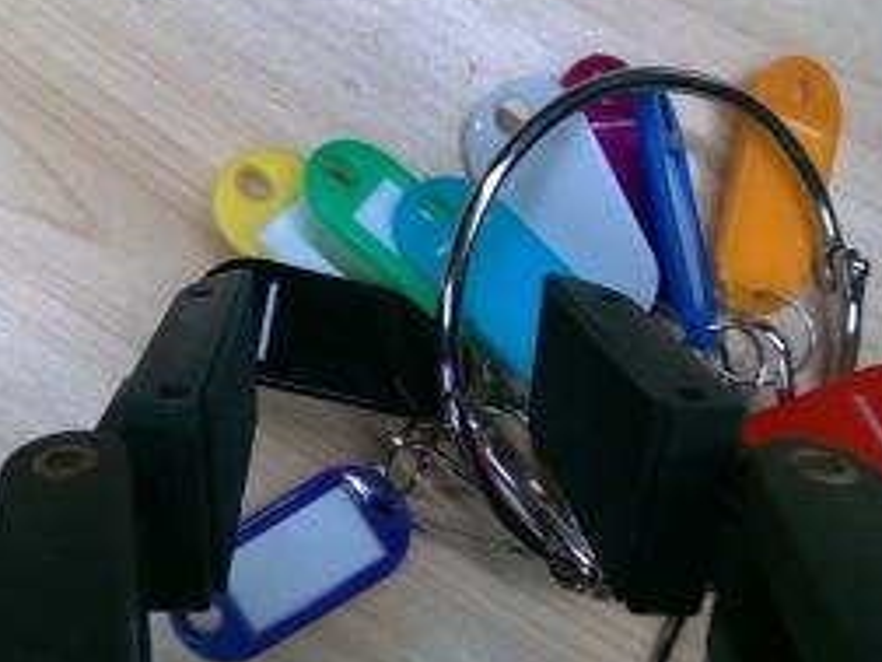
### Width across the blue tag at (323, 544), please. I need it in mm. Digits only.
20

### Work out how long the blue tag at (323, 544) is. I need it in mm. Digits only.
48

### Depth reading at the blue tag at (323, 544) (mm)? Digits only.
134

